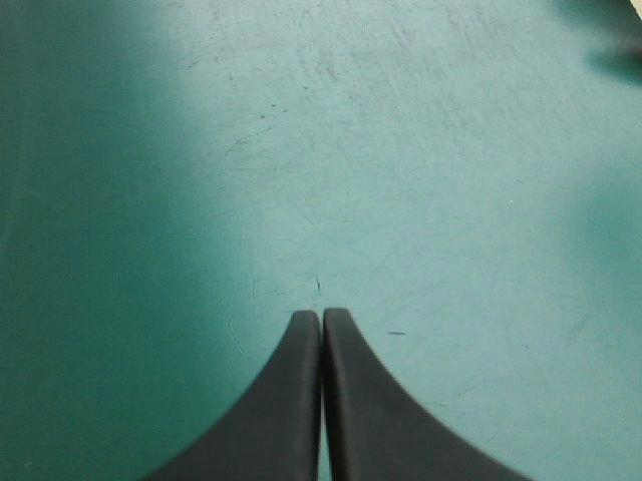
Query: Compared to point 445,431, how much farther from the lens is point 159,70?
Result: approximately 29.2 cm
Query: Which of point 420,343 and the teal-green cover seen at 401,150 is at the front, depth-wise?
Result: point 420,343
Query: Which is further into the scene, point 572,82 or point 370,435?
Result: point 572,82
